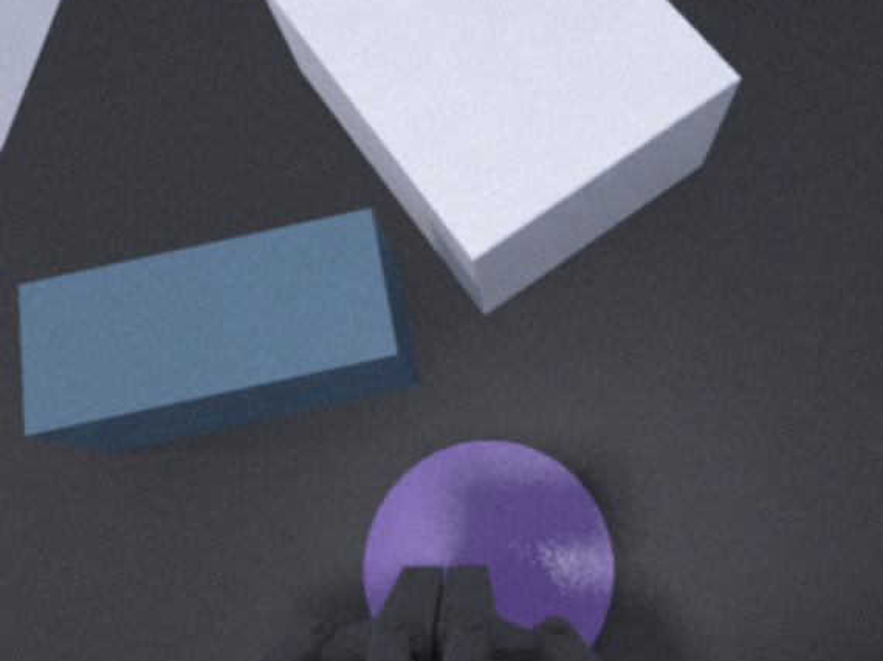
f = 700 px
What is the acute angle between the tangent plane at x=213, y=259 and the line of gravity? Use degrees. 90
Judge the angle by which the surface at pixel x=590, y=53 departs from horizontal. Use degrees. 0
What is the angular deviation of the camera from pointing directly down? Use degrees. 18
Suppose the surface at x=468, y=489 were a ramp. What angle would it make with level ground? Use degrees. 0
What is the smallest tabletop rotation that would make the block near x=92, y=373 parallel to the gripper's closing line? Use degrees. 12
